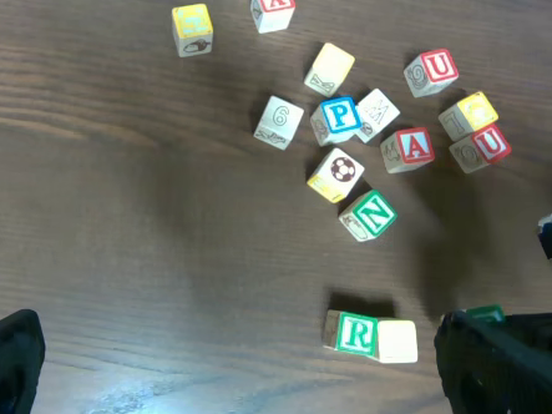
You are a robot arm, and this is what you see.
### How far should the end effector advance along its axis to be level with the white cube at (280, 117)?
253mm along the approach axis.

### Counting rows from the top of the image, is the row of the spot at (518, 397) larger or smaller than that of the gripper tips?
The row number is larger for the spot at (518, 397).

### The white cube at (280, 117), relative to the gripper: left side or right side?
Pretty sure it's right.

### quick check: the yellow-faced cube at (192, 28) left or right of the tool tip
Confirmed: left.

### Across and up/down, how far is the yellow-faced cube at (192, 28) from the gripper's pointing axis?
Move 37mm left and 47mm up.

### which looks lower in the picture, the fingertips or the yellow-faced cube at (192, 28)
The fingertips are lower in the picture.

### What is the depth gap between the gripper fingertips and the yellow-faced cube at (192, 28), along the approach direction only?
Estimated 295mm.

